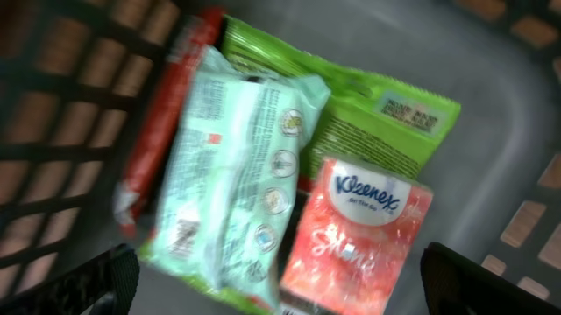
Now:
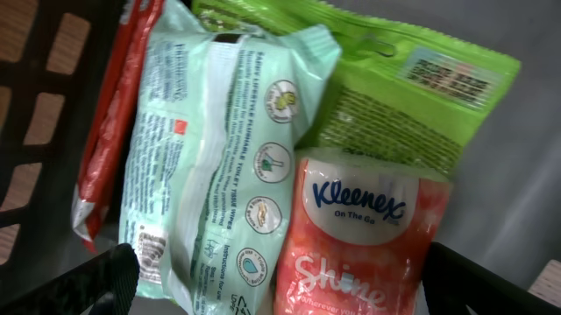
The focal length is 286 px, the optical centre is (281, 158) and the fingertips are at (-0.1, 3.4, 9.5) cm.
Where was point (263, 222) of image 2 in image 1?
[275, 205]
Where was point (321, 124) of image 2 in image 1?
[314, 141]
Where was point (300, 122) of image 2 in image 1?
[303, 137]
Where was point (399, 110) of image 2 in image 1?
[373, 135]
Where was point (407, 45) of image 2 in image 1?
[379, 88]
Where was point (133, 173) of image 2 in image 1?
[174, 172]
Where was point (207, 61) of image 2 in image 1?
[240, 94]
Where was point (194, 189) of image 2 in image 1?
[224, 183]
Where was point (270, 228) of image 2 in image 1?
[280, 210]
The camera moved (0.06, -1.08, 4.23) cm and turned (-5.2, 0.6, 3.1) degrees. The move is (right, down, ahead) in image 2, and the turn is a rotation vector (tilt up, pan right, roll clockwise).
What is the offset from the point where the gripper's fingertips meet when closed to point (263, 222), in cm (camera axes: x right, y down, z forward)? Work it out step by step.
In image 1: (275, 205)
Lens distortion: small
Corrected for the turn = (275, 205) rotated by (5.2, -0.6, -3.1) degrees = (274, 179)
Parallax in y = 179 - 222 = -43 px
Pixels from centre = 179 - 158 = 21 px
Depth = (focal length * move down - pixels from centre * move ahead) / parallax = (286 * (-1.08) - 21 * 4.23) / (-43) = (-308.88 - 88.83) / (-43) = -397.71 / (-43) = 9.2 cm
Right of the camera = (x - centre x) * depth / focal length = (263 - 281) * 9.2 / 286 = -0.6 cm
Down from the camera = (y - centre y) * depth / focal length = (222 - 158) * 9.2 / 286 = 2.1 cm
Offset = (right, down, depth) - fingertips = (-0.6, 2.1, 9.2) - (-0.1, 3.4, 9.5) = (-0.5, -1.3, -0.3) cm
Would closing now pinch that exact spot? maybe
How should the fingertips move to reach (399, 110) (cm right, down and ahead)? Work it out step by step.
In image 1: (373, 135)
Lens distortion: small
Corrected for the turn = (373, 135) rotated by (5.2, -0.6, -3.1) degrees = (369, 104)
Parallax in x = 369 - 399 = -30 px
Pixels from centre = 369 - 281 = 88 px
Depth = (focal length * move right - pixels from centre * move ahead) / parallax = (286 * 0.06 - 88 * 4.23) / (-30) = (17.16 - 372.24) / (-30) = -355.08 / (-30) = 11.8 cm
Right of the camera = (x - centre x) * depth / focal length = (399 - 281) * 11.8 / 286 = 4.9 cm
Down from the camera = (y - centre y) * depth / focal length = (110 - 158) * 11.8 / 286 = -2.0 cm
Offset = (right, down, depth) - fingertips = (4.9, -2.0, 11.8) - (-0.1, 3.4, 9.5) = (5.0, -5.4, 2.3) cm
Would closing now pinch that exact spot? no
